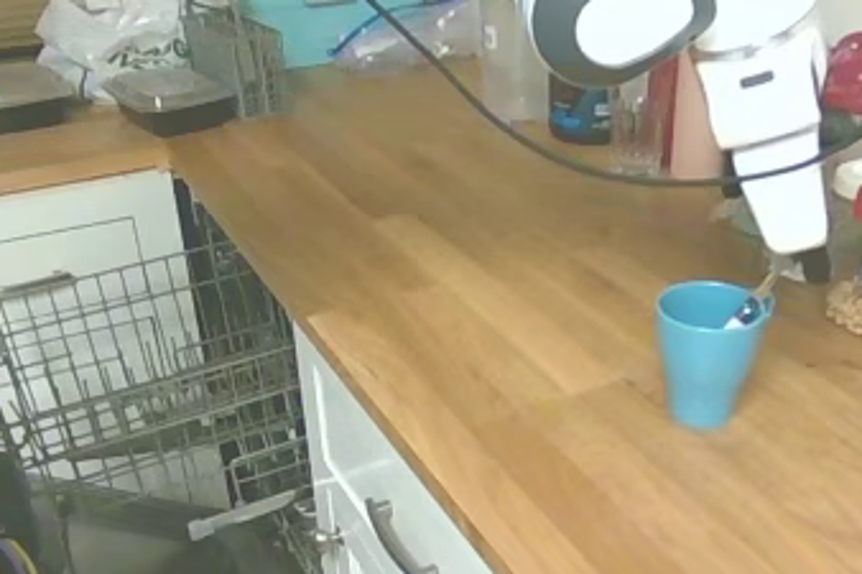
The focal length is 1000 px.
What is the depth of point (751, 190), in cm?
61.9
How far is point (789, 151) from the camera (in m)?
0.60
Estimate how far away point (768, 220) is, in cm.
62.7
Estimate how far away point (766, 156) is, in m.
0.61
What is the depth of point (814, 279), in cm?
75.9
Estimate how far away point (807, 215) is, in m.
0.62
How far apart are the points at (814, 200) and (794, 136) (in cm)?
4.1
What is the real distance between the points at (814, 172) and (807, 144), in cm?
1.8
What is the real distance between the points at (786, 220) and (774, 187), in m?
0.02
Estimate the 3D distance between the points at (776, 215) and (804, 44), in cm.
10.4
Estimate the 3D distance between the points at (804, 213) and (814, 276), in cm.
15.0
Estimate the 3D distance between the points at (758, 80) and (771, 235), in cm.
9.6
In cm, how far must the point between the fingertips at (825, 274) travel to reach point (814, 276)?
1.3
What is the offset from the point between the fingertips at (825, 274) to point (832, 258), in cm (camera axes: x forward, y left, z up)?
-2.5, 0.2, 1.0
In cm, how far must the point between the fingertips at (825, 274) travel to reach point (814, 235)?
14.8
